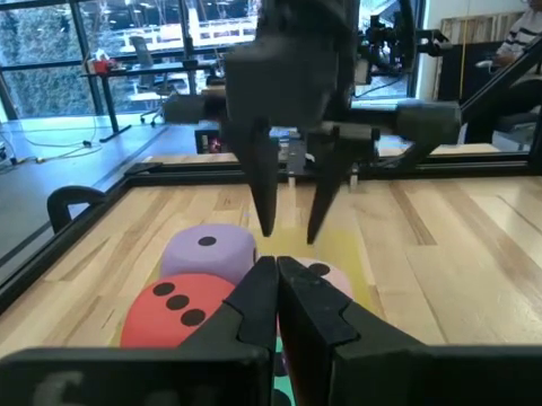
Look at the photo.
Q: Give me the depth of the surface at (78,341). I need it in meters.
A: 0.34 m
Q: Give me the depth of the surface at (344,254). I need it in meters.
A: 0.45 m
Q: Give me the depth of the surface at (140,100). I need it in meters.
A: 4.53 m
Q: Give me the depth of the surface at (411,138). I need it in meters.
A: 0.20 m
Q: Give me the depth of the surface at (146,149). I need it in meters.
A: 3.80 m
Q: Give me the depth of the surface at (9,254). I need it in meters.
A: 2.08 m
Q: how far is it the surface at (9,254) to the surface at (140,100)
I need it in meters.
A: 2.93 m
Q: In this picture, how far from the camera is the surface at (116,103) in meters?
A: 4.56 m
